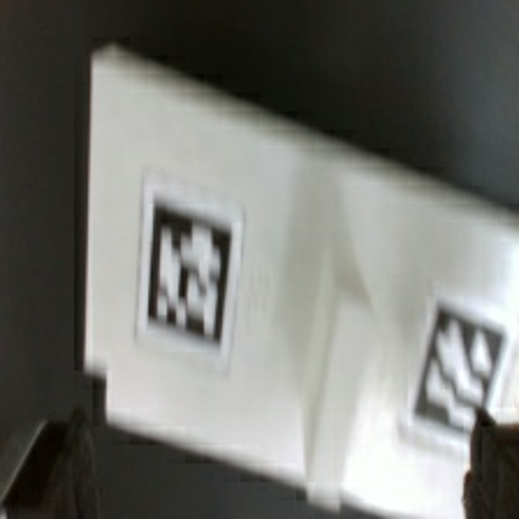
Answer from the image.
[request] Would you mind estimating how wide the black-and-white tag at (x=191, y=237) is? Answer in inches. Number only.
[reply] 1.0
